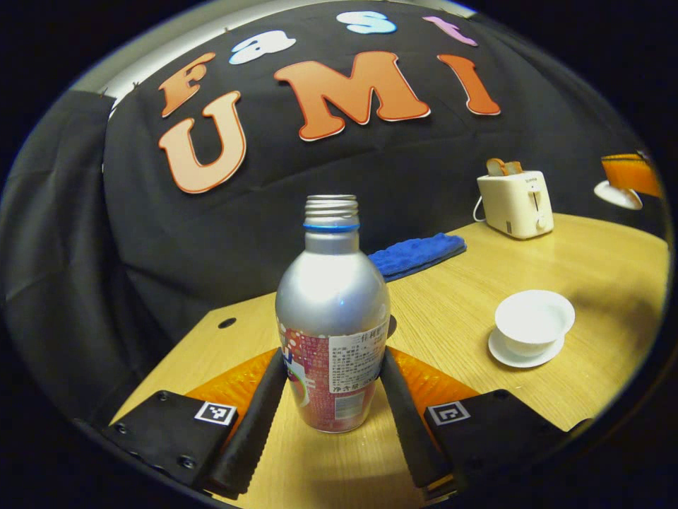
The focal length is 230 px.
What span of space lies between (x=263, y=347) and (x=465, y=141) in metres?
0.780

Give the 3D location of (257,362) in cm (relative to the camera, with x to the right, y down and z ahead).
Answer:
(-5.0, 7.5, 11.8)

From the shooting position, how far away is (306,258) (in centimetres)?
10.8

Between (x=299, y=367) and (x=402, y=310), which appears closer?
(x=299, y=367)

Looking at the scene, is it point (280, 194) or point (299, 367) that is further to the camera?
point (280, 194)

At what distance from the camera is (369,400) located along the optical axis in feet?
0.415

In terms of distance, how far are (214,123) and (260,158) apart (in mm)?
216

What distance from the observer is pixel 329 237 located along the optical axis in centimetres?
10.2

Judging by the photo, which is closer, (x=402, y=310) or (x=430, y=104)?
(x=402, y=310)

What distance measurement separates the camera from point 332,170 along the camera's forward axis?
535 mm

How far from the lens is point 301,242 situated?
1.963ft

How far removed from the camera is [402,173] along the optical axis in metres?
0.559

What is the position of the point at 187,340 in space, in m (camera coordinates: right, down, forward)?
(-0.385, 0.249, 0.444)

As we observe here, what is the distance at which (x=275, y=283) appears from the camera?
0.633m

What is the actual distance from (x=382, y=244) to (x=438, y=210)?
212mm

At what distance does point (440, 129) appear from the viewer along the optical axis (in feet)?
1.700

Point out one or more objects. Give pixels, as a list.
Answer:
- tabletop (582, 254)
- water bottle (331, 296)
- teacup (533, 317)

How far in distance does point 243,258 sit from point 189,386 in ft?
1.357
